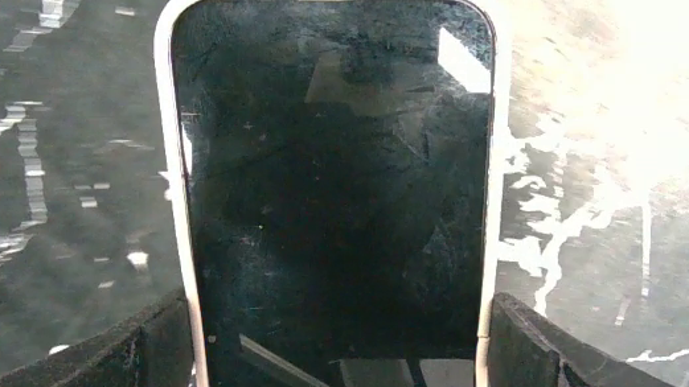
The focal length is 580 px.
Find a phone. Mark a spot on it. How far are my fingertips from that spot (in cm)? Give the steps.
Where the fingertips would meet: at (342, 306), depth ≈ 14.9 cm
Phone: at (335, 77), depth ≈ 12.1 cm
Ahead = object depth − fingertip depth = 12.1 − 14.9 = -2.8 cm
Right of the fingertips ≈ 0.0 cm
Down from the fingertips ≈ -5.2 cm
Straight-line distance = √(ahead² + right² + down²) = √((-2.8)² + 0.0² + (-5.2)²) = 5.9 cm
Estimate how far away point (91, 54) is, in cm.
18.2
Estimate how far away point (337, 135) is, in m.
0.125
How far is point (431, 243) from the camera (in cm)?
13.3
